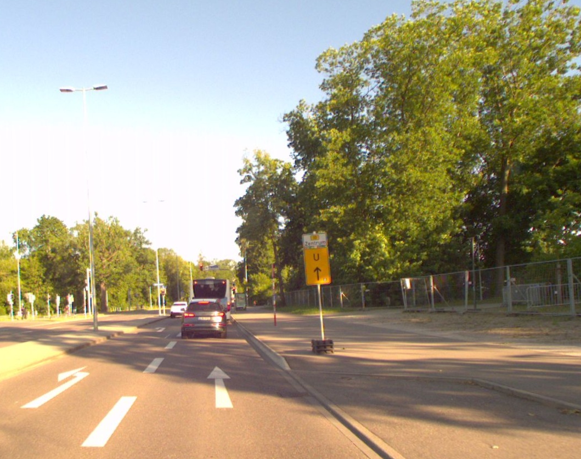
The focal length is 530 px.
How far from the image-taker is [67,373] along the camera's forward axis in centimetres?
1054

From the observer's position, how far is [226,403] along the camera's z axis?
25.1 ft

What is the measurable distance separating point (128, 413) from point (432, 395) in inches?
172

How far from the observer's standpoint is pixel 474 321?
20.5 meters

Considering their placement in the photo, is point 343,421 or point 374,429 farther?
point 343,421

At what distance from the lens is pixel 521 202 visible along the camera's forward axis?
47.5 m

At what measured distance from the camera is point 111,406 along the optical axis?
719cm

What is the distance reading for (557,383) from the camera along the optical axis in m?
7.96

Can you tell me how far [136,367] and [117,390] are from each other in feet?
10.1

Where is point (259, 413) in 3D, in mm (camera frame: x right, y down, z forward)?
(-430, 2474, 7033)

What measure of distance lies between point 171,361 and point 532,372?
7925mm

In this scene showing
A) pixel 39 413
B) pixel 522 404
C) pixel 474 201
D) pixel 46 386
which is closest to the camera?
pixel 39 413

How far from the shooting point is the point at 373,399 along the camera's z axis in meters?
7.96

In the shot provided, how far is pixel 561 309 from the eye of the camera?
2346cm

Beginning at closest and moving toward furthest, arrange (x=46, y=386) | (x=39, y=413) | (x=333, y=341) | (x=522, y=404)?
(x=39, y=413), (x=522, y=404), (x=46, y=386), (x=333, y=341)

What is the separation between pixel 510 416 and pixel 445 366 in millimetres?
3724

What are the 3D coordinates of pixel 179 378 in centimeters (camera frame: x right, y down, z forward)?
(-220, 290, 1002)

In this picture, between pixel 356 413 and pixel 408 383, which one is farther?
pixel 408 383

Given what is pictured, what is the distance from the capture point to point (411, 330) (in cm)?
1845

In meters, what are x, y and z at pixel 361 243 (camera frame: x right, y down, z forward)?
(5.20, 1.23, 43.23)

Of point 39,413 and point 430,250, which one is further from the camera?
point 430,250

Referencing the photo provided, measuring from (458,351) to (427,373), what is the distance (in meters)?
2.86

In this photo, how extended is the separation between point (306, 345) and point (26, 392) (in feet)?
28.5
